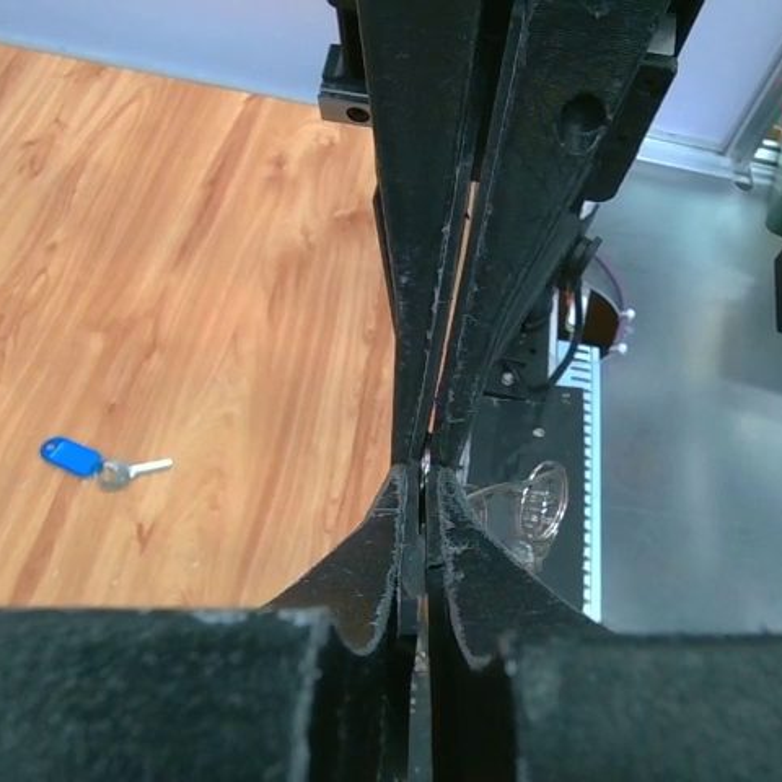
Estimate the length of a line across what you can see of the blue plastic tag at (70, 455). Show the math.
Physical size ≈ 4.8 cm
Endpoints: (42, 444), (99, 468)
Apparent size = sqrt((99 - 42)^2 + (468 - 444)^2) = 62 px
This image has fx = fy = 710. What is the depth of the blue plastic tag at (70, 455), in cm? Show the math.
Distance from the camera = focal length * physical size / apparent size = 710 * 4.8 / 62 = 55.0 cm
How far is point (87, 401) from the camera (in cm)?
54.9
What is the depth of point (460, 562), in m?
0.096
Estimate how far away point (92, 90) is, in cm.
73.7
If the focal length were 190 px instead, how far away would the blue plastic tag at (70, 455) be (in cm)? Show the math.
Distance from the camera = focal length * physical size / apparent size = 190 * 4.8 / 62 = 14.7 cm
